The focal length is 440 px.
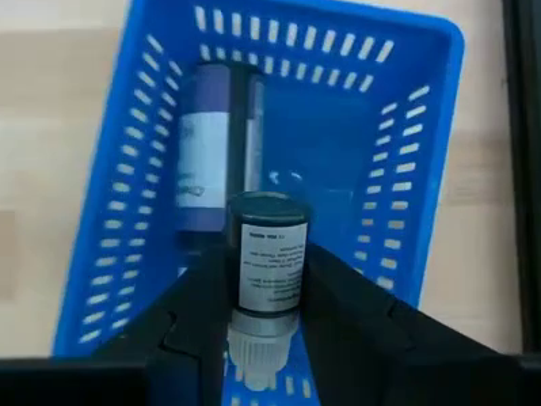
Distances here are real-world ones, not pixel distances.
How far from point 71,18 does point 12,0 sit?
0.032 meters

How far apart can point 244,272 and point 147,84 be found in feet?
0.328

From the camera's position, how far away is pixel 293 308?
0.098 m

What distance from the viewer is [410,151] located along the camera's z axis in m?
0.169

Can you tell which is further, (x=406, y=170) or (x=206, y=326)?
(x=406, y=170)

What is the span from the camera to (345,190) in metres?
0.207

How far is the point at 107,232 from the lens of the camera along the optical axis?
0.155 meters

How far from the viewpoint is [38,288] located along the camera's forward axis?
0.659ft

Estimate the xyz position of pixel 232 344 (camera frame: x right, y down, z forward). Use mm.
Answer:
(-9, 32, 99)

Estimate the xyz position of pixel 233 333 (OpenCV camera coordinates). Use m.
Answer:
(-0.008, 0.029, 0.098)

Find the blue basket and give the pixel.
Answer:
(144, 156)

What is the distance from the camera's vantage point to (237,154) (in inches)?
6.80

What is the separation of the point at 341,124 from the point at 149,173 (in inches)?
3.55

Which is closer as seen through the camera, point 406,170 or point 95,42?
point 406,170

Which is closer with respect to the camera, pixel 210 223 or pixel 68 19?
pixel 210 223

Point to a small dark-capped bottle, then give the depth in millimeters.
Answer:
(269, 272), 93 millimeters

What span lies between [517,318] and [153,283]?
16.5cm

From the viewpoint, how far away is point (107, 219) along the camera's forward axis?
15.4cm

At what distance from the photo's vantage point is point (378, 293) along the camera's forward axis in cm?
8.1
